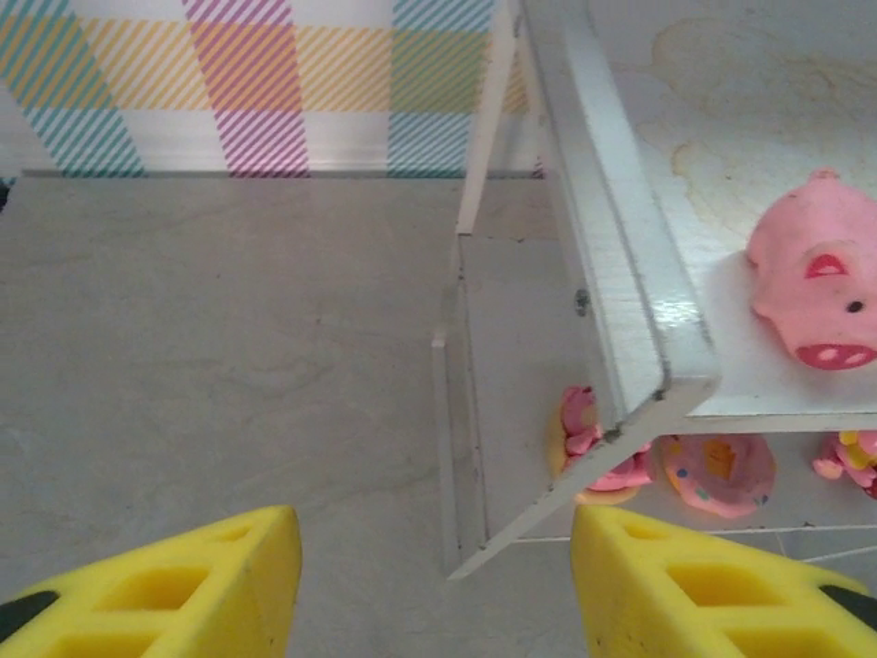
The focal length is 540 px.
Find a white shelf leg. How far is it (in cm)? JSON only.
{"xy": [500, 55], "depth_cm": 25.2}
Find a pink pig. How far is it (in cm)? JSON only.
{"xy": [811, 250], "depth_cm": 12.1}
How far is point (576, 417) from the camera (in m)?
0.278
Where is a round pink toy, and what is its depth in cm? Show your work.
Position in the image: (722, 473)
Endpoints: (668, 476), (774, 476)
Size in the image = 774 - 668 = 106 px
True size ≈ 5.7 cm
Distance from the camera = focal length * true size / size in the image = 540 * 5.7 / 106 = 29.0 cm
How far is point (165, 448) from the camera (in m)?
0.435
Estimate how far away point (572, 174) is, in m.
0.151
